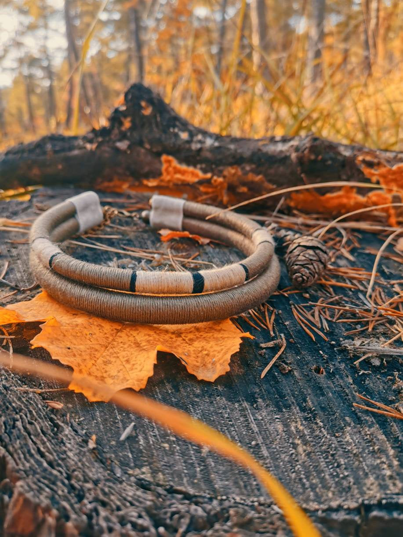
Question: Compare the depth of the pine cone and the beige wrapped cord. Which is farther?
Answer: The farther one is the pine cone.

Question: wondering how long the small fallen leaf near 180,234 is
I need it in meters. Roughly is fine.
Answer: Approximately 0.04 metres.

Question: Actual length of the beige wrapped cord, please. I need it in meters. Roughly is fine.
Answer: I'd say 0.13 metres.

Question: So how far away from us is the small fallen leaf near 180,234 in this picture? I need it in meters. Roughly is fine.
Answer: I'd estimate 0.32 metres.

